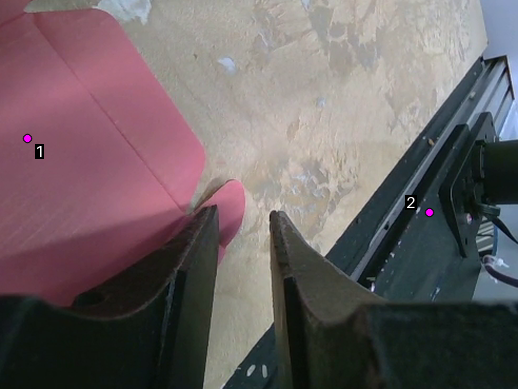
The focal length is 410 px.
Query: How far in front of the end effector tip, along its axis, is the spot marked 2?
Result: 9.7 cm.
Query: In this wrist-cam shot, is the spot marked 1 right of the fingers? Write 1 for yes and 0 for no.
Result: 0
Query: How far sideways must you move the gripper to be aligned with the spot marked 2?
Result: 13.7 cm to the right.
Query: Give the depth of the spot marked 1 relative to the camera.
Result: 10.8 cm.
